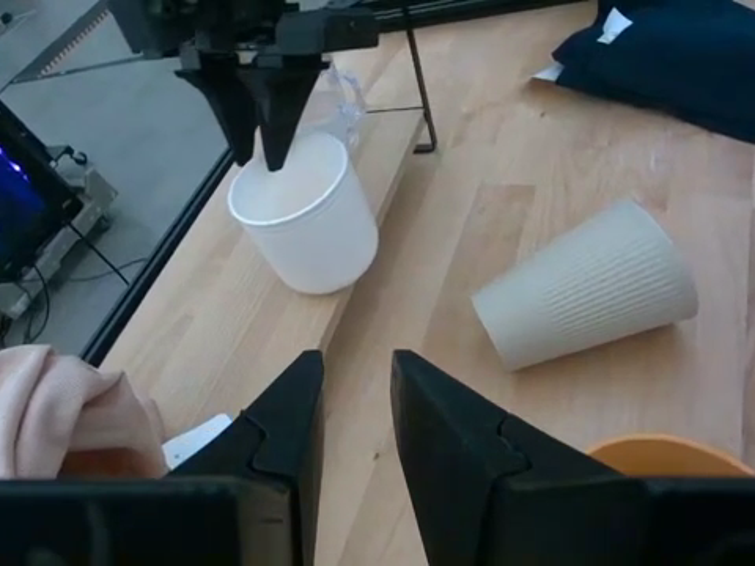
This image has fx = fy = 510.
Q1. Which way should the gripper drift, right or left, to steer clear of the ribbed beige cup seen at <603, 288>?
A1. left

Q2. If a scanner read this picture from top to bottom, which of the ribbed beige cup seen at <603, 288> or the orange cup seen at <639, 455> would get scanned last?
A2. the orange cup

